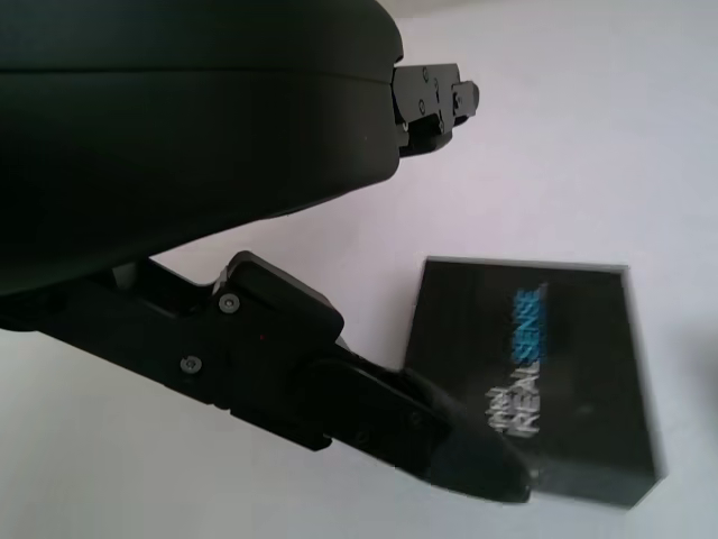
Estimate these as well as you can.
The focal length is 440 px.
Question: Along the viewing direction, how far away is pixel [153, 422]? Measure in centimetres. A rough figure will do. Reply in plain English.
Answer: The camera's distance to pixel [153, 422] comes out to 24 centimeters.

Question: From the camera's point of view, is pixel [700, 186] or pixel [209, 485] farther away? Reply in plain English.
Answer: Out of pixel [209, 485] and pixel [700, 186], the one further from the camera is pixel [700, 186].

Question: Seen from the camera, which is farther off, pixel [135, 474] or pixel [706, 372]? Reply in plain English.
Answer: In terms of distance to the camera, between pixel [135, 474] and pixel [706, 372] the larger belongs to pixel [135, 474].

